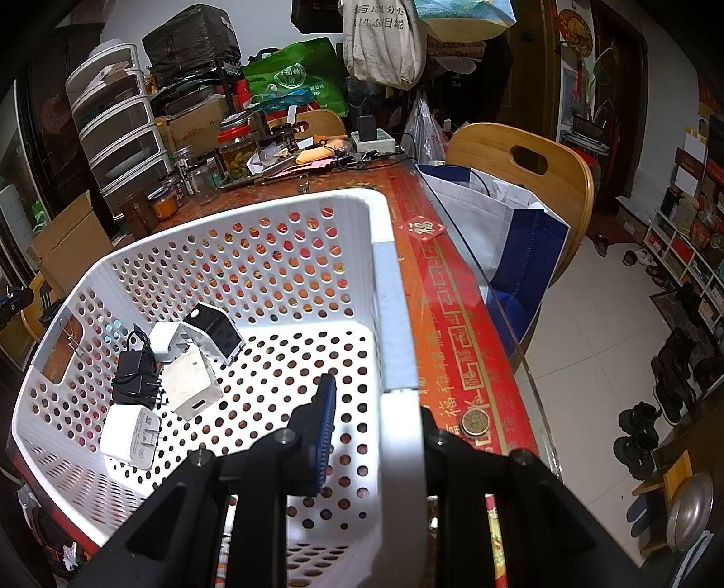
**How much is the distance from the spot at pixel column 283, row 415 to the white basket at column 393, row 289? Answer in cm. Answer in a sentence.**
A straight line from the spot at pixel column 283, row 415 to the white basket at column 393, row 289 would be 14.5cm long.

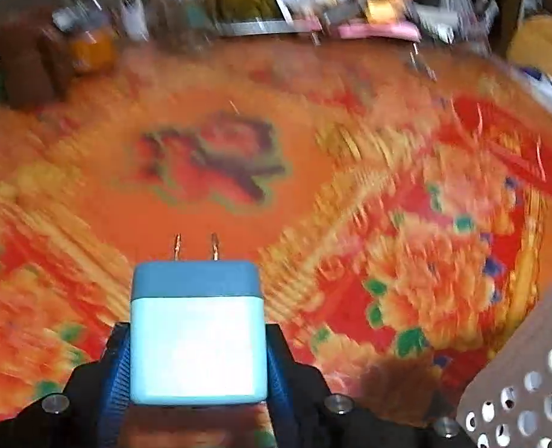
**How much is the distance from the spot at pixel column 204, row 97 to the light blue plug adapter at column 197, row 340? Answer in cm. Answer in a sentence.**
A straight line from the spot at pixel column 204, row 97 to the light blue plug adapter at column 197, row 340 would be 30.1cm long.

